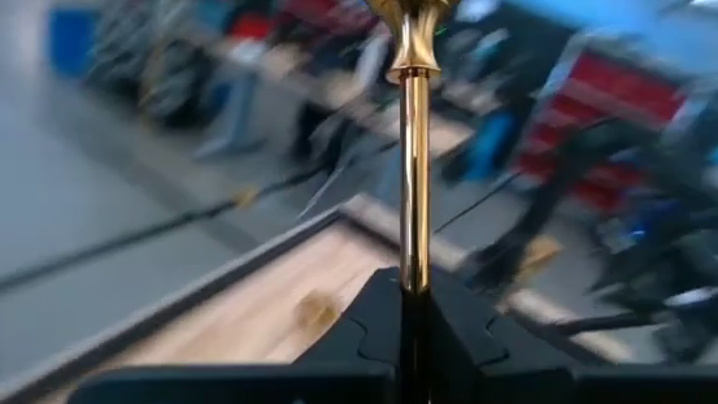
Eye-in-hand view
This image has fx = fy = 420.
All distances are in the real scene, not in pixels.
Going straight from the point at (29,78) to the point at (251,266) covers three hundred seventeen centimetres.
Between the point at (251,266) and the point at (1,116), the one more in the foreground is the point at (251,266).
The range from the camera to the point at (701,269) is forty-seven centimetres.
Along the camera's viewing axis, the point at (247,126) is three hundred twenty centimetres out.
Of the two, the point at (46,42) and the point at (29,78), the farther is the point at (46,42).
